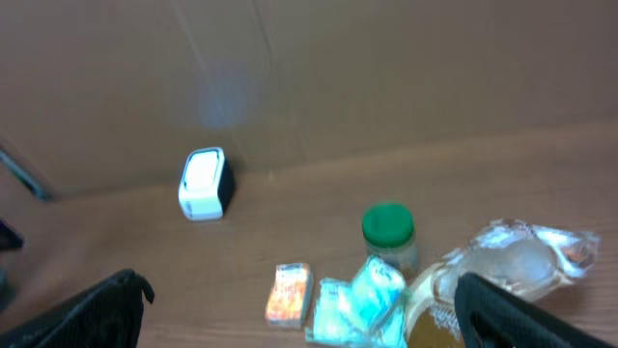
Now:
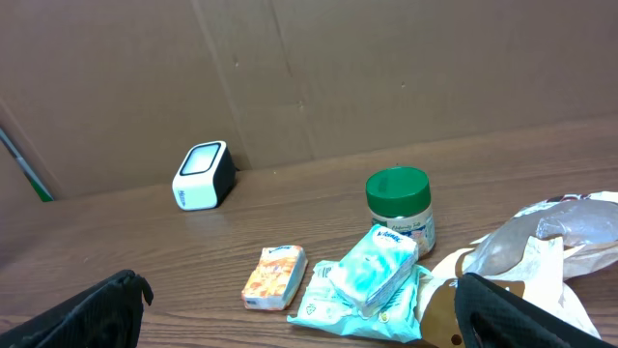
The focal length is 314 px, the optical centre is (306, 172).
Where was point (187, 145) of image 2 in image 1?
[184, 149]
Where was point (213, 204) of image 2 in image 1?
[219, 215]
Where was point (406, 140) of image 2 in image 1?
[391, 144]
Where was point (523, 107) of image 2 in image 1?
[496, 116]
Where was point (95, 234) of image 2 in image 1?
[110, 245]
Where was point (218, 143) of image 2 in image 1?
[216, 150]
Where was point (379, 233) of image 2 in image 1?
[375, 270]
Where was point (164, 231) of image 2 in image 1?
[178, 243]
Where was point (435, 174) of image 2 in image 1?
[417, 185]
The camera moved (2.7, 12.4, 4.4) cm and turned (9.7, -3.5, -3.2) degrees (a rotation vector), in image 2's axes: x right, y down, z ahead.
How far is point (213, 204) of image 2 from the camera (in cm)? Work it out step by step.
Same point in image 1: (219, 215)
Lens distortion: small
With the camera's turn undone = (219, 215) rotated by (-9.7, 3.5, 3.2) degrees = (233, 265)
Parallax in y = 265 - 204 = 61 px
Pixels from centre = 265 - 172 = 93 px
Depth = (focal length * move down - pixels from centre * move ahead) / parallax = (314 * 12.4 - 93 * 4.4) / 61 = (3893.6 - 409.2) / 61 = 3484.4 / 61 = 57.1 cm
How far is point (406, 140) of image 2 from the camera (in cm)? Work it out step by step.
Same point in image 1: (391, 144)
Lens distortion: small
With the camera's turn undone = (391, 144) rotated by (-9.7, 3.5, 3.2) degrees = (412, 203)
Parallax in y = 203 - 140 = 63 px
Pixels from centre = 203 - 172 = 31 px
Depth = (focal length * move down - pixels from centre * move ahead) / parallax = (314 * 12.4 - 31 * 4.4) / 63 = (3893.6 - 136.4) / 63 = 3757.2 / 63 = 59.6 cm
